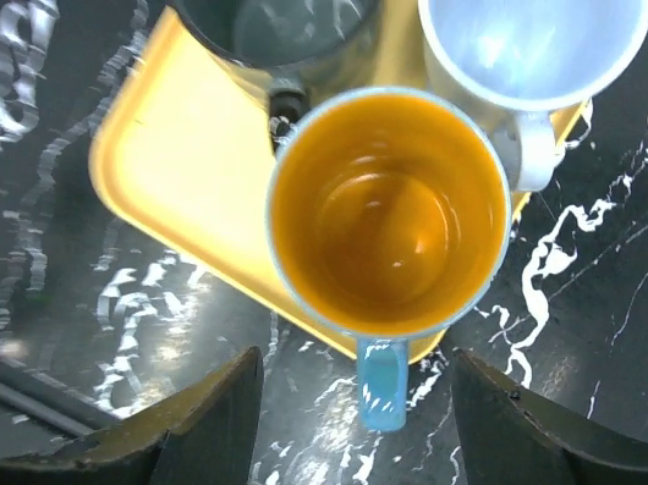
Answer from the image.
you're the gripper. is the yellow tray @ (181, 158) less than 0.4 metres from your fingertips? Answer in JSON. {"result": true}
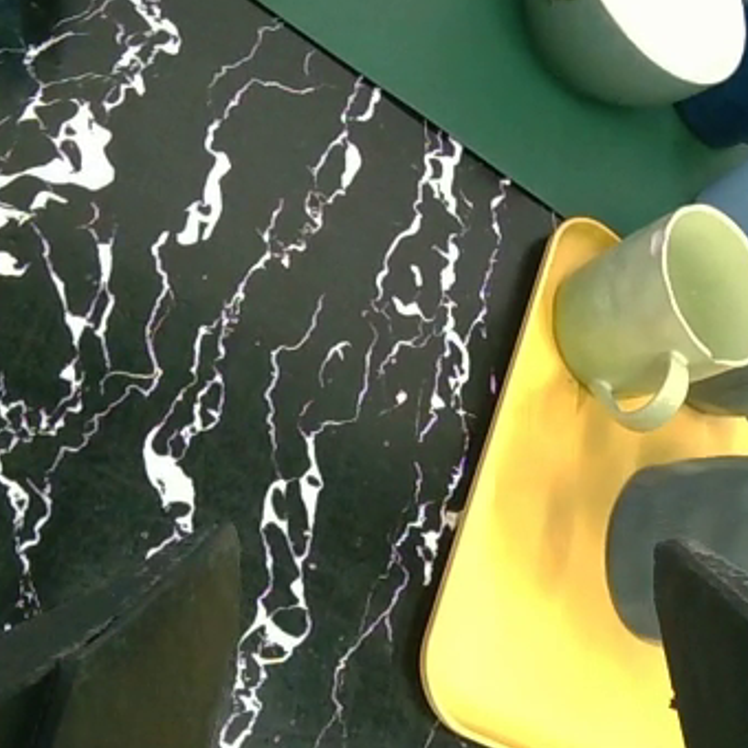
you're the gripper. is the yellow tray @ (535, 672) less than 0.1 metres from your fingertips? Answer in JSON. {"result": false}
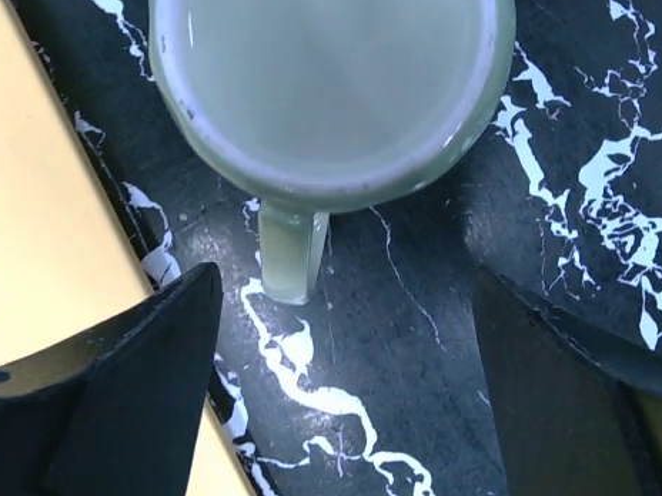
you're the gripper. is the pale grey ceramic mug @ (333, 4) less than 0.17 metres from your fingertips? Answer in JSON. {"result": true}
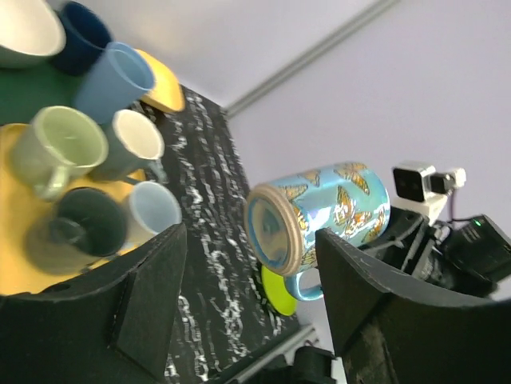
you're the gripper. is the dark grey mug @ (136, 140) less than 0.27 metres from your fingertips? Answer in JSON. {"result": false}
